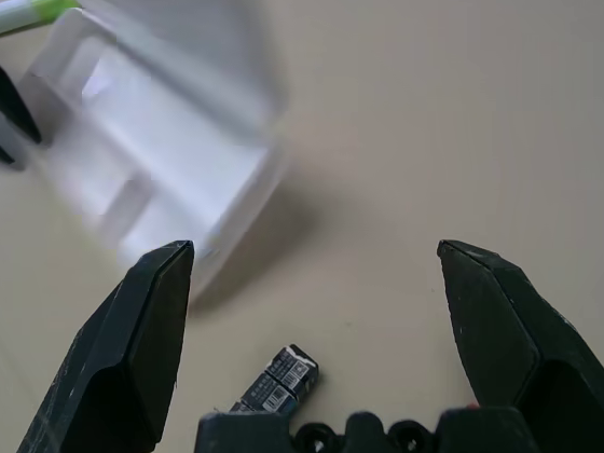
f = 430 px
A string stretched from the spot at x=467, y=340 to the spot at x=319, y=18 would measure 11.9in.
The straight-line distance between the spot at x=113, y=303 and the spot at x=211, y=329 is 4.0in.
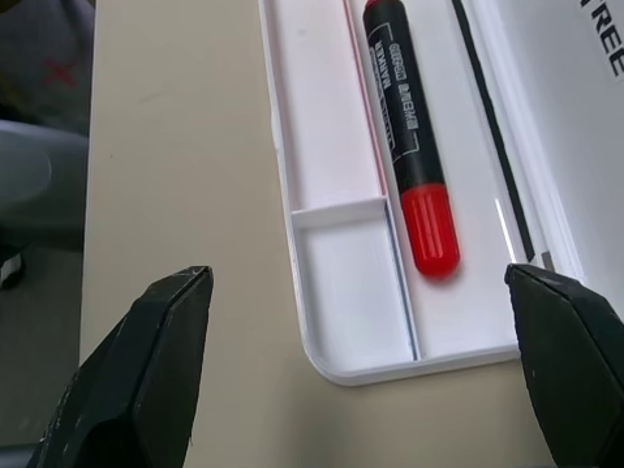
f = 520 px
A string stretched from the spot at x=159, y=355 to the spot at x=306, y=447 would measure 4.1in.
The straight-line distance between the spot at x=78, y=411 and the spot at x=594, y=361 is 3.2in.
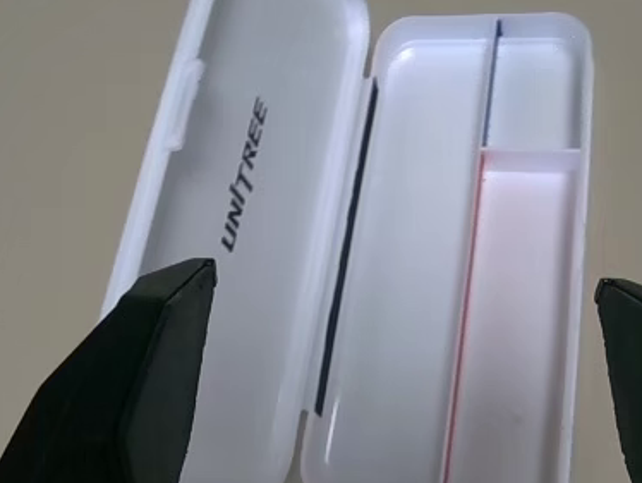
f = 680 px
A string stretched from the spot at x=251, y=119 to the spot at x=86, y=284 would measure 4.6in.
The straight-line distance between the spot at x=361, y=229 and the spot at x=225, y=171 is 2.7in.
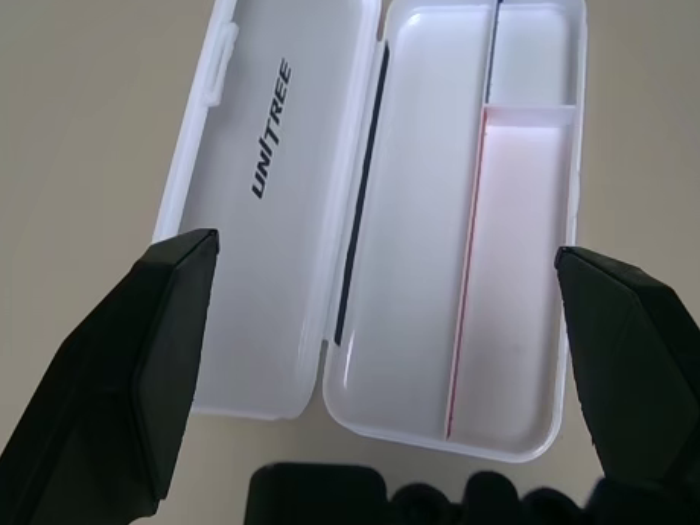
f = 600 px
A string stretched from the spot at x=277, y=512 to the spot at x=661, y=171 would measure 8.7in.
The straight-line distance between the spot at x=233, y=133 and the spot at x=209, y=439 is 5.1in.
